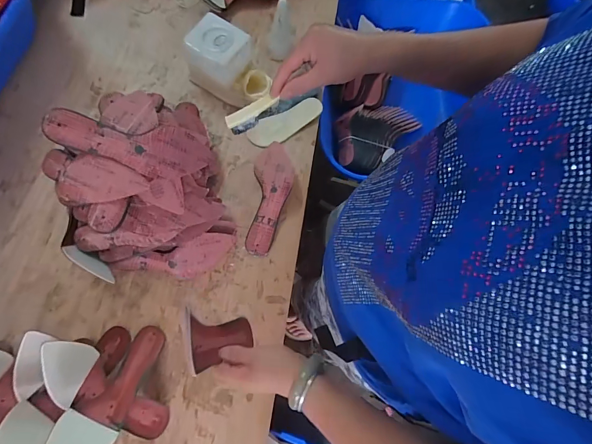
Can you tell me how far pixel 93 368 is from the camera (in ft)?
1.799

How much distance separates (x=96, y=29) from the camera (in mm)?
757

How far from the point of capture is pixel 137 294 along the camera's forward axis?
64.2 cm

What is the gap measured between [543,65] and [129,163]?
0.481 meters

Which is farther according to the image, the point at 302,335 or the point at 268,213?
the point at 302,335

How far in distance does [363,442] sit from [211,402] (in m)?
0.336

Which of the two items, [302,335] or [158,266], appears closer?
[158,266]

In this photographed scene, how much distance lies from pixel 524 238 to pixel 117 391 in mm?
618

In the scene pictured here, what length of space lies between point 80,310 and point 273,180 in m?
0.453

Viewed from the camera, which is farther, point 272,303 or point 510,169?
point 272,303

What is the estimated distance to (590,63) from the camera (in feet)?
0.662

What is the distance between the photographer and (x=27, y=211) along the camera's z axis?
2.140 feet

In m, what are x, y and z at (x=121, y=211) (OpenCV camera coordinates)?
(-0.273, -0.016, 0.493)

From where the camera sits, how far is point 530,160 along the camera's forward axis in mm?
208

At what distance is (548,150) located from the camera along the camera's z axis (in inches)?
7.98

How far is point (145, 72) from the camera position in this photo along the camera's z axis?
74.2 centimetres

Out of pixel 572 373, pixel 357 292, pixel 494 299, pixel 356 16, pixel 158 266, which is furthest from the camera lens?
pixel 356 16

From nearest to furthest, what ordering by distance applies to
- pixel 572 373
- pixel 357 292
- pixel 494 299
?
pixel 572 373 < pixel 494 299 < pixel 357 292

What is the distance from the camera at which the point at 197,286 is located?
654mm

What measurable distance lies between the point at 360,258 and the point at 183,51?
702 mm

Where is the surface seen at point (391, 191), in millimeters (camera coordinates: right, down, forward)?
(93, -31, 336)

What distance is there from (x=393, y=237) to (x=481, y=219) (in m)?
0.081

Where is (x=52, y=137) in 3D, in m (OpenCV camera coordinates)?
(-0.355, -0.122, 0.445)
